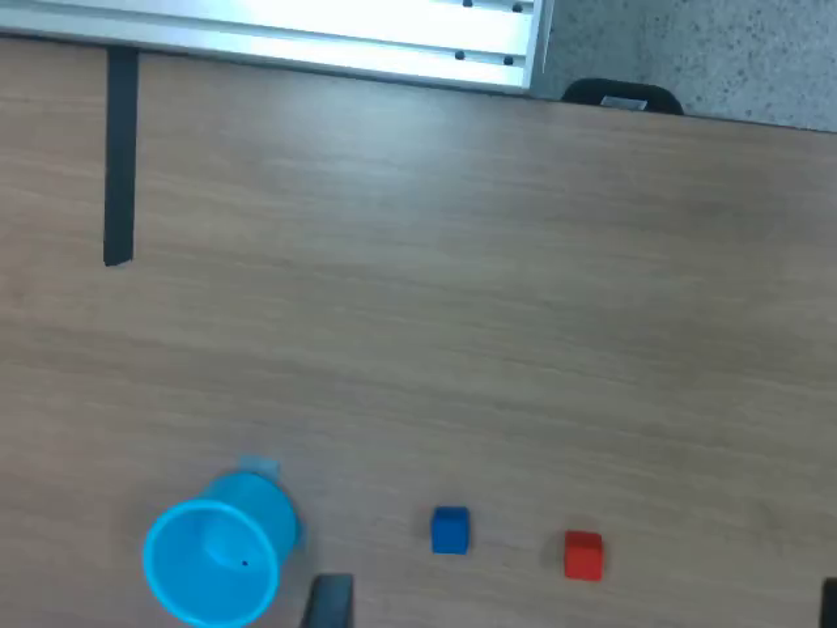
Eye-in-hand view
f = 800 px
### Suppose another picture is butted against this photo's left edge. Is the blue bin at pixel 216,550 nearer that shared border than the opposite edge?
yes

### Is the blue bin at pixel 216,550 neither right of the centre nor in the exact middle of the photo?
yes

